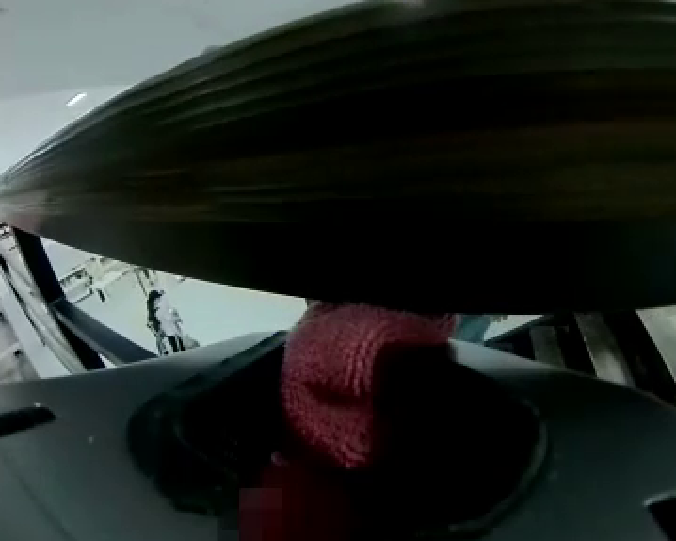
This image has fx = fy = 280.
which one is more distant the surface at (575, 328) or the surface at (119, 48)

surface at (119, 48)

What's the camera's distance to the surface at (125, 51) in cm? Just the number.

304

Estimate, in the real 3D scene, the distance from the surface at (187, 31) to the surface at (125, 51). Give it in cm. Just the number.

131

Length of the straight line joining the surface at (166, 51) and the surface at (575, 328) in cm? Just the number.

653

